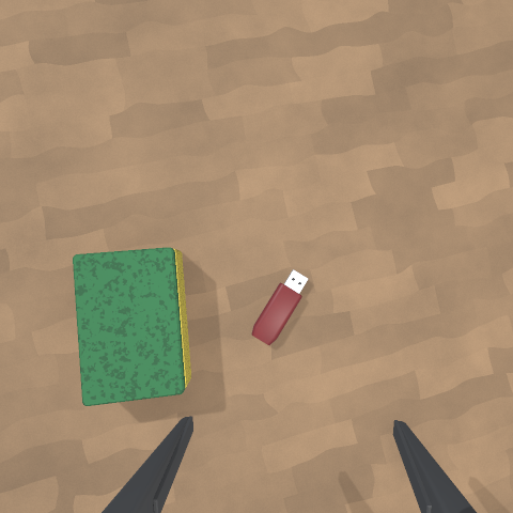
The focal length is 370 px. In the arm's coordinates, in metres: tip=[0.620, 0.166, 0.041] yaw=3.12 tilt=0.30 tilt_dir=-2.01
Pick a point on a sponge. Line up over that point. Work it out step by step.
Sponge: pixel (131, 325)
Where the gripper would land: (273, 358)
Gap right in the image ≈ -0.084 m
Gap up in the image ≈ 0.026 m
Image right, in the arm's axes = (cos(yaw), sin(yaw)) = (cos(3.12), sin(3.12)) = (-1.000, 0.022)
Image up, in the arm's axes = (-sin(yaw), cos(yaw)) = (-0.022, -1.000)
Move = gap right * image right + gap up * image up = -0.084 * (-1.000, 0.022) + 0.026 * (-0.022, -1.000) = (0.083, -0.028) m
Goal = tip + move = (0.620, 0.166) + (0.083, -0.028) = (0.703, 0.138) m
Distance to move = sqrt(0.083^2 + (-0.028)^2) = 0.088 m
Lined up to begin with (within 0.02 m)? 0.088 >= 0.02, so no
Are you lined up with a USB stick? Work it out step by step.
USB stick: pixel (279, 308)
Where the gripper would land: (273, 358)
Gap right in the image ≈ 0.002 m
Gap up in the image ≈ 0.034 m
Image right, in the arm's axes = (cos(yaw), sin(yaw)) = (cos(3.12), sin(3.12)) = (-1.000, 0.022)
Image up, in the arm's axes = (-sin(yaw), cos(yaw)) = (-0.022, -1.000)
Move = gap right * image right + gap up * image up = 0.002 * (-1.000, 0.022) + 0.034 * (-0.022, -1.000) = (-0.003, -0.034) m
Goal = tip + move = (0.620, 0.166) + (-0.003, -0.034) = (0.617, 0.132) m
Distance to move = sqrt((-0.003)^2 + (-0.034)^2) = 0.034 m
Lined up (within 0.02 m)? 0.034 >= 0.02, so no
